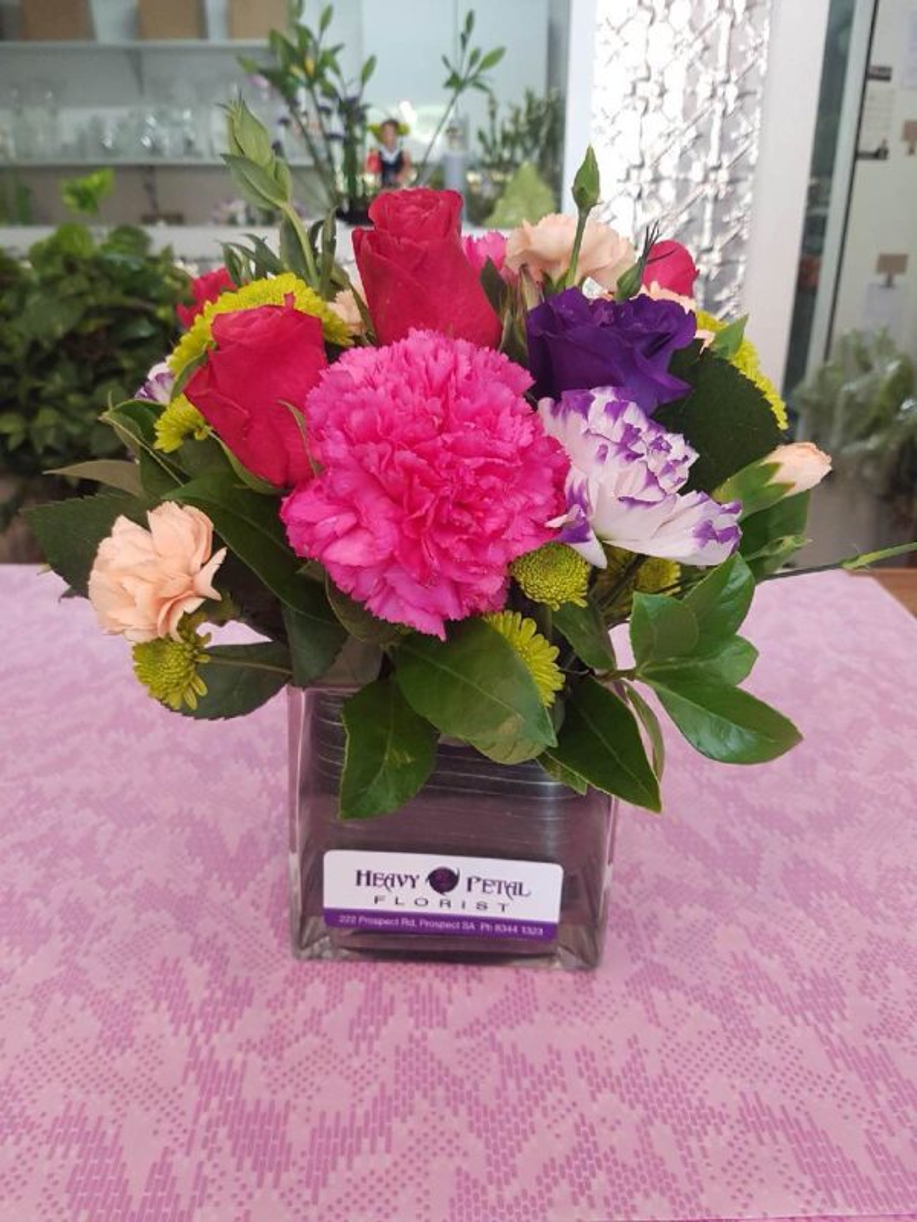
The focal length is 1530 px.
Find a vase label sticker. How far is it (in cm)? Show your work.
Location: (440, 895)
Edges: (324, 886), (560, 901)
Span in the image = sqrt((560 - 324)^2 + (901 - 886)^2) = 236 px
Physical span ≈ 7.8 cm
Depth = focal length * physical span / span in the image = 1530 * 7.8 / 236 = 50.6 cm
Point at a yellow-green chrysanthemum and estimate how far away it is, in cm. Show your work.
Location: (251, 301)
Edges: (176, 344), (326, 301)
Span in the image = sqrt((326 - 176)^2 + (344 - 301)^2) = 156 px
Physical span ≈ 4.6 cm
Depth = focal length * physical span / span in the image = 1530 * 4.6 / 156 = 45.1 cm
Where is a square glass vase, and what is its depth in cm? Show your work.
Location: (443, 859)
Edges: (291, 822), (605, 895)
Span in the image = sqrt((605 - 291)^2 + (895 - 822)^2) = 322 px
Physical span ≈ 10.7 cm
Depth = focal length * physical span / span in the image = 1530 * 10.7 / 322 = 50.8 cm
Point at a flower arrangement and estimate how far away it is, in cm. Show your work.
Location: (453, 495)
Edges: (86, 471), (856, 562)
Span in the image = sqrt((856 - 86)^2 + (562 - 471)^2) = 775 px
Physical span ≈ 22.2 cm
Depth = focal length * physical span / span in the image = 1530 * 22.2 / 775 = 43.8 cm
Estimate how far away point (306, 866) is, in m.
0.521
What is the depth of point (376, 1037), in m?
0.491
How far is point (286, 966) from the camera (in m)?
0.522
